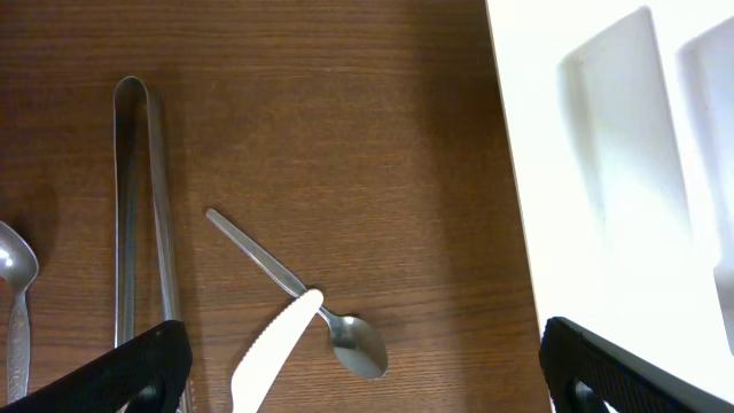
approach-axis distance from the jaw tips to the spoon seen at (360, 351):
8.2 cm
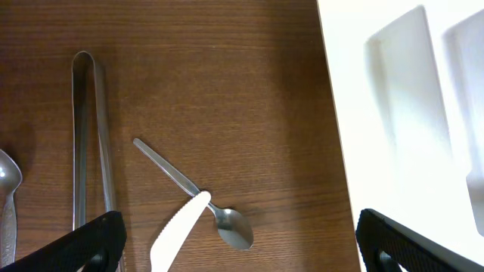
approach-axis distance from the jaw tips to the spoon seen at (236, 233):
8.1 cm
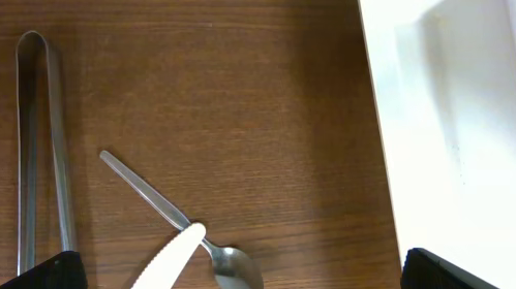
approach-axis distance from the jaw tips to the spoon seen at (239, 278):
8.2 cm
